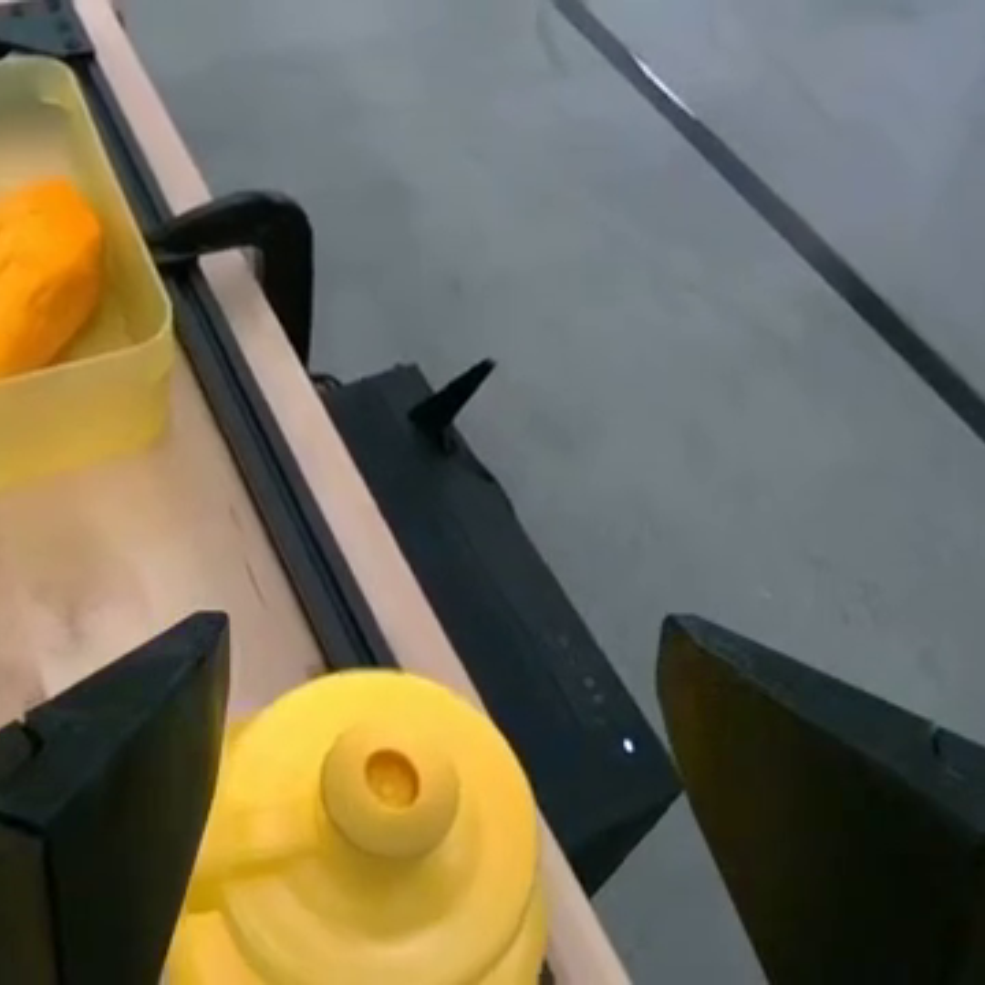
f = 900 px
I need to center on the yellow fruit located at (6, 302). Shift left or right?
Left.
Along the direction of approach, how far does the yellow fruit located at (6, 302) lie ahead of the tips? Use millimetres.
Approx. 258 millimetres.
